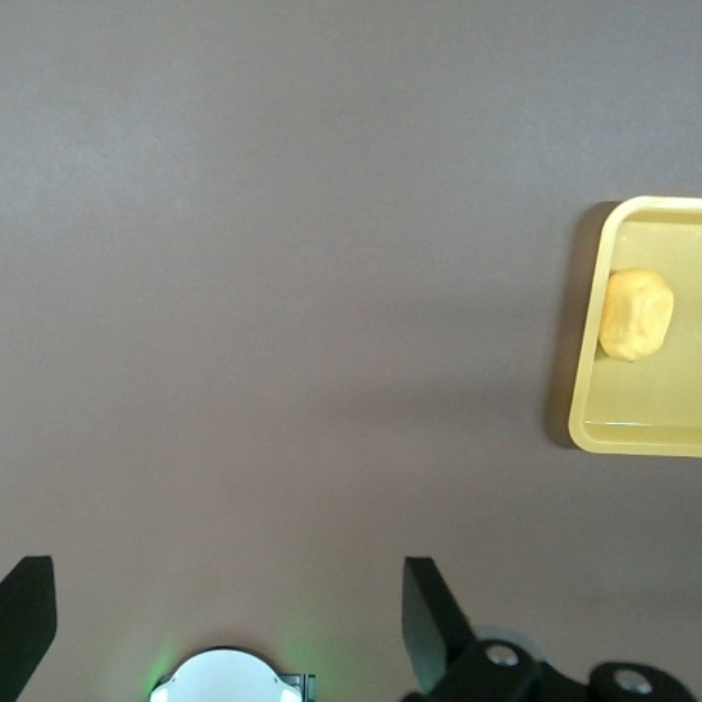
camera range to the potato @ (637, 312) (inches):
22.5
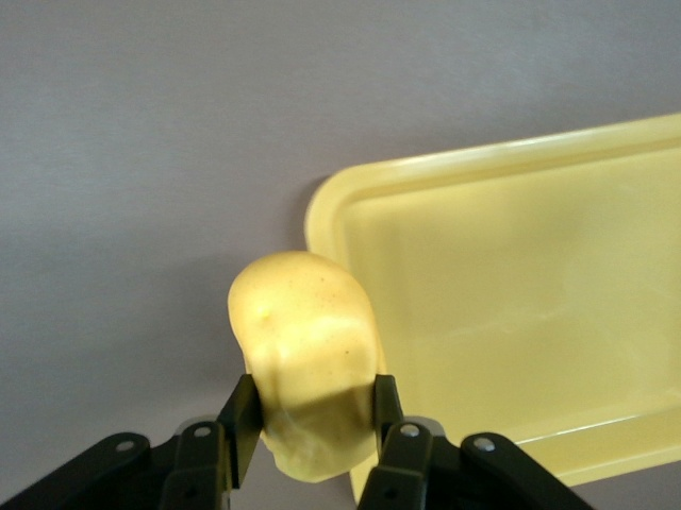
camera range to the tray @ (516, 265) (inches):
11.7
